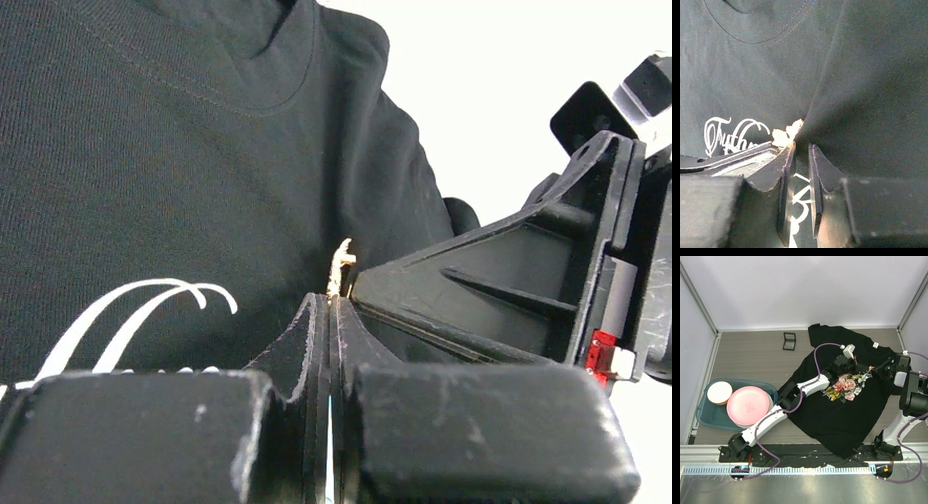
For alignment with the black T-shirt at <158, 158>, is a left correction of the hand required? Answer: Yes.
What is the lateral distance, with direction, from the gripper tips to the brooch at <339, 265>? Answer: Right 0.2 in.
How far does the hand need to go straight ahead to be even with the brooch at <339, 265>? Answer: Around 1.1 in.
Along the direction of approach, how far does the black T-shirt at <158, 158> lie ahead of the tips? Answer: Around 0.7 in.
